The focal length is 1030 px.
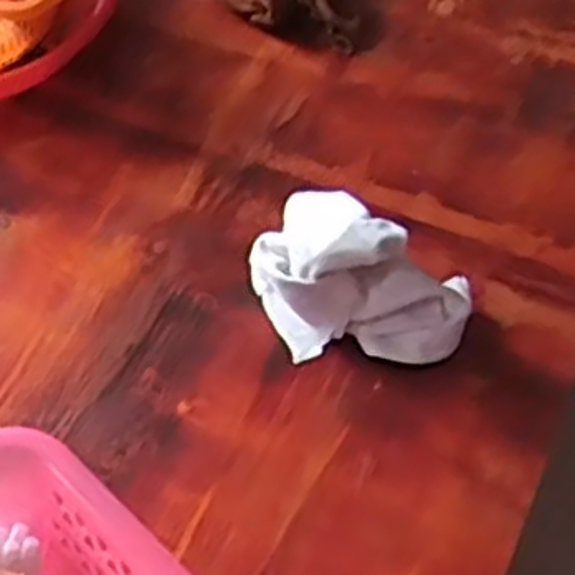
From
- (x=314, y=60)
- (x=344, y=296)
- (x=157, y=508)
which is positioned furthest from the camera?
(x=314, y=60)

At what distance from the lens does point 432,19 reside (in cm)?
73.4

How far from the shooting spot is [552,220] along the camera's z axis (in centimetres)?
63.4

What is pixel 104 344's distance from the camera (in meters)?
0.555

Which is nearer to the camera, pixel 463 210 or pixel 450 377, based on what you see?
pixel 450 377

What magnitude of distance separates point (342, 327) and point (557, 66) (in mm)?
276

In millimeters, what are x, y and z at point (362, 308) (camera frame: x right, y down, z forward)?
(39, 11, 558)

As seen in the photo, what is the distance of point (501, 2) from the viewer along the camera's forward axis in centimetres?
76.4

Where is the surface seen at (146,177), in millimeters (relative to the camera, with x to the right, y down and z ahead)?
(-88, -68, 639)

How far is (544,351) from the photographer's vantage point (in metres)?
0.569

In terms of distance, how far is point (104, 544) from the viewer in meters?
0.419

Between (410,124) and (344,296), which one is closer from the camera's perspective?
(344,296)

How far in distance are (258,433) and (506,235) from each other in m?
0.196

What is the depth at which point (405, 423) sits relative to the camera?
20.88 inches

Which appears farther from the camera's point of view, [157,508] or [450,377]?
[450,377]

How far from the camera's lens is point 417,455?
20.51 inches

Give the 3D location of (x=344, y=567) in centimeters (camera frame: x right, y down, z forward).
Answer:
(2.6, 13.0, 48.3)

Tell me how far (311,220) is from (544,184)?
0.551 feet

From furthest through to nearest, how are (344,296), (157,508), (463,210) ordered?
(463,210)
(344,296)
(157,508)

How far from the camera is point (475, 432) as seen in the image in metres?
0.536

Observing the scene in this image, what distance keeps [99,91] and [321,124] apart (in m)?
0.153

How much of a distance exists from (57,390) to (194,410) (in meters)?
0.074

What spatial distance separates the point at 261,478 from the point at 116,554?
107 millimetres
